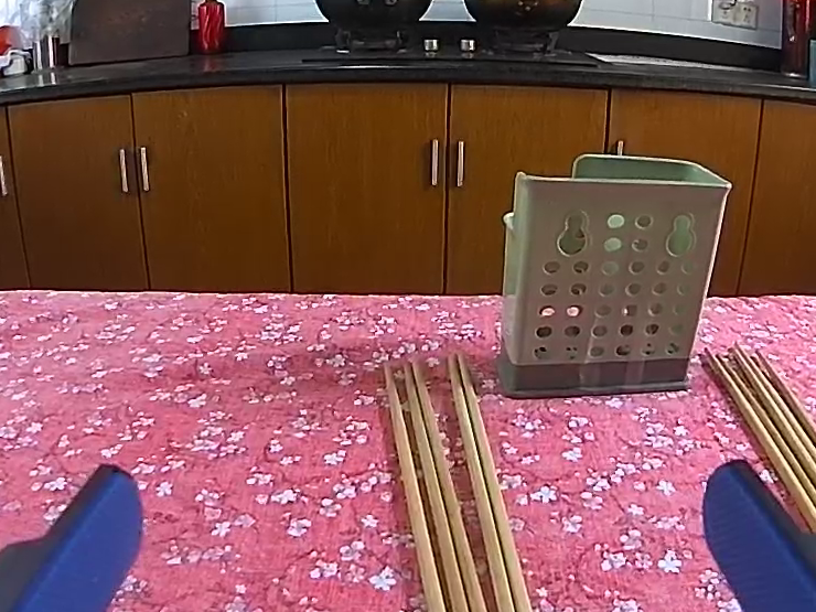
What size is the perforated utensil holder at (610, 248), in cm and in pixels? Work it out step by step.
Actual span ~ 15.2 cm
Edge pixels: (610, 393), (619, 156)
Span in pixels = sqrt((619 - 610)**2 + (393 - 156)**2) = 237 px
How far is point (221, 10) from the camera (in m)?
1.839
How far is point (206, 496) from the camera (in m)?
0.312
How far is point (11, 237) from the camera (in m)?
1.560
